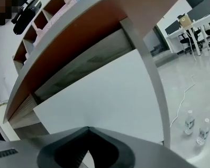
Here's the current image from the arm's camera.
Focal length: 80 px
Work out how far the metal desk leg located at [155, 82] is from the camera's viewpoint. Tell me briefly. Maybe 7.9 cm.
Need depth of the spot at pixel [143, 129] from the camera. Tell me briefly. Estimated at 7.8 cm.
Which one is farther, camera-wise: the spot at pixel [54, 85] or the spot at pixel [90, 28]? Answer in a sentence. The spot at pixel [54, 85] is more distant.
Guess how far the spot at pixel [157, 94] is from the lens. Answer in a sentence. I'd estimate 8.0 cm.
